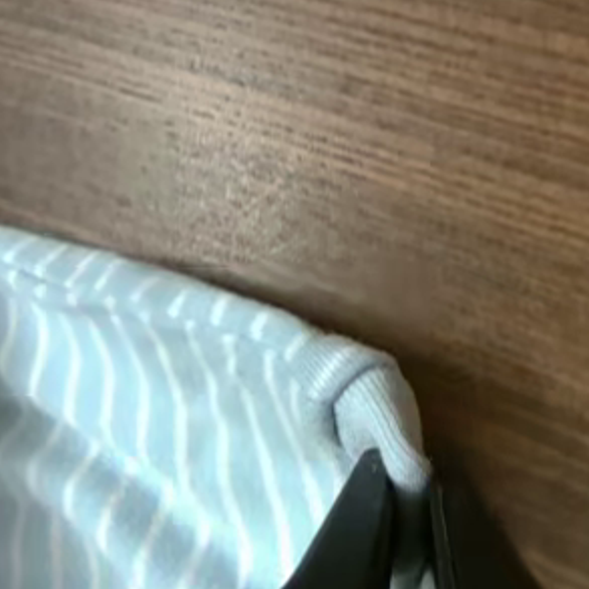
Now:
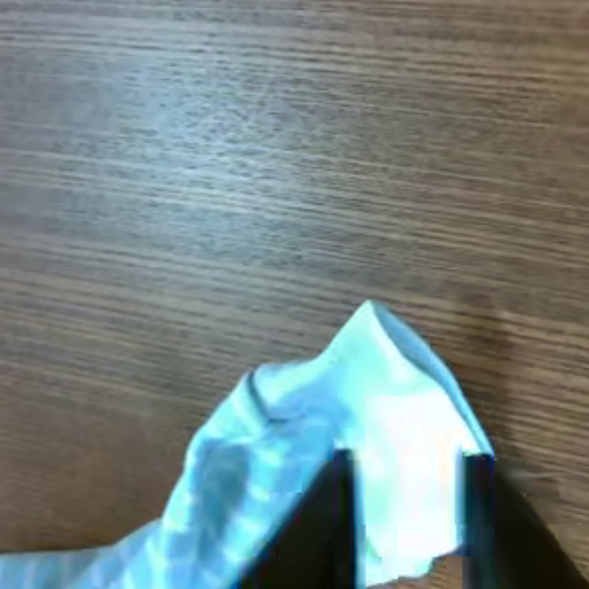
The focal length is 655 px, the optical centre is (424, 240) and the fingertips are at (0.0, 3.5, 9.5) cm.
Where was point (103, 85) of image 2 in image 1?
[77, 128]
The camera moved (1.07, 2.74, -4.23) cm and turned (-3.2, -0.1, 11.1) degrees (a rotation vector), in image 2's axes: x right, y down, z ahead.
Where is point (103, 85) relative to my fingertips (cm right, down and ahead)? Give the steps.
In image 1: (77, 128)
Lens distortion: small
Corrected for the turn = (77, 128) rotated by (3.2, 0.1, -11.1) degrees = (57, 160)
Disparity in y = 160 - 85 = 75 px
Pixels from centre = 160 - 240 = -80 px
Depth = (focal length · move down - pixels from centre · move ahead) / disparity = (655 · 2.74 - (-80) · (-4.23)) / 75 = (1794.7 - 338.4) / 75 = 1456.3 / 75 = 19.4 cm
Right of the camera = (x - centre x) · depth / focal length = (103 - 424) · 19.4 / 655 = -9.5 cm
Down from the camera = (y - centre y) · depth / focal length = (85 - 240) · 19.4 / 655 = -4.6 cm
From the fingertips = (right, down, depth) - fingertips = (-9.5, -4.6, 19.4) - (0.0, 3.5, 9.5) = (-9.5, -8.1, 9.9) cm
Between the fingers? no
